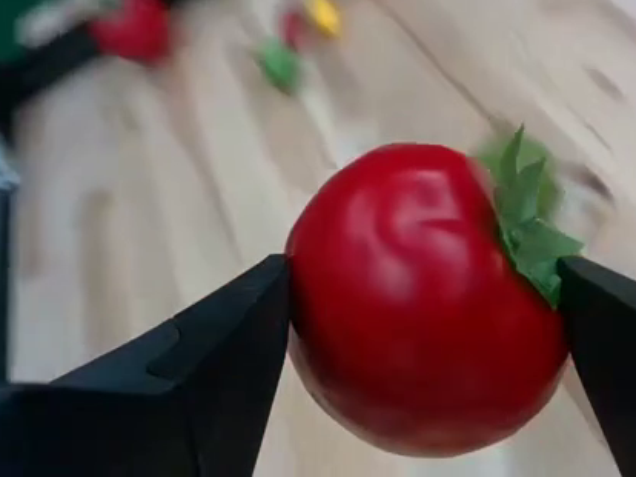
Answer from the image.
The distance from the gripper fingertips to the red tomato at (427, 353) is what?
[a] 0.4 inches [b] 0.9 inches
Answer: b
